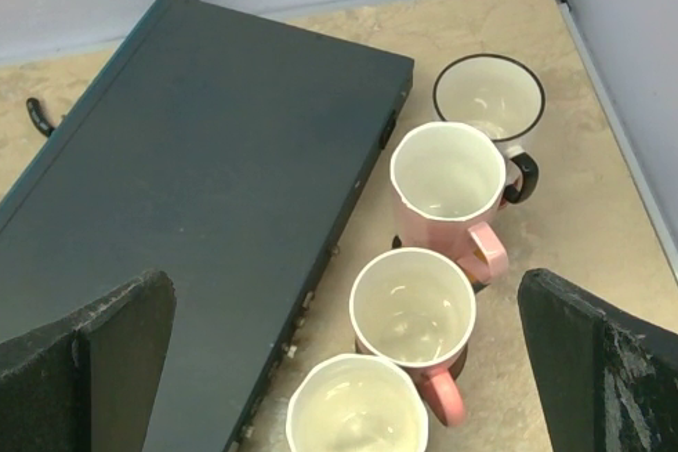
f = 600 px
1. Advance the TCP 100 millimetres along its approach direction: would it remain short of the pink cup at (449, 173)? Yes or no?
Yes
